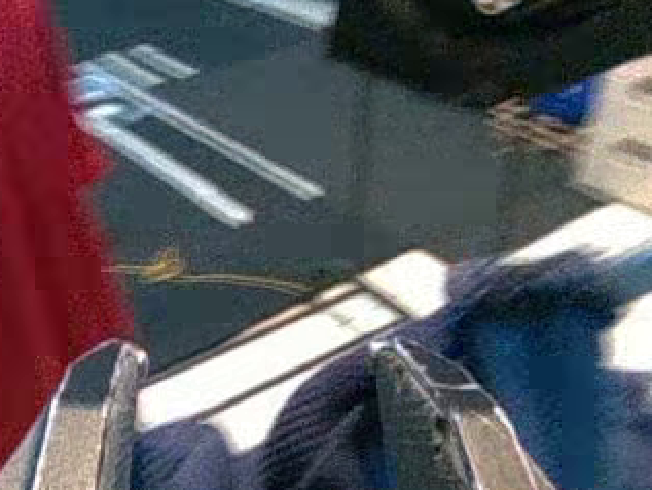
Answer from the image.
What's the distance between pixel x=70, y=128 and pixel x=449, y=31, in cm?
52.1
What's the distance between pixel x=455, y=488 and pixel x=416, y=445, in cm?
1.1
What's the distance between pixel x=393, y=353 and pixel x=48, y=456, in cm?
4.6
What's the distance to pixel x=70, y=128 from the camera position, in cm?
61.3
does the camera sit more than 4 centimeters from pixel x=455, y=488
Yes
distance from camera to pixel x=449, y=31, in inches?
38.7
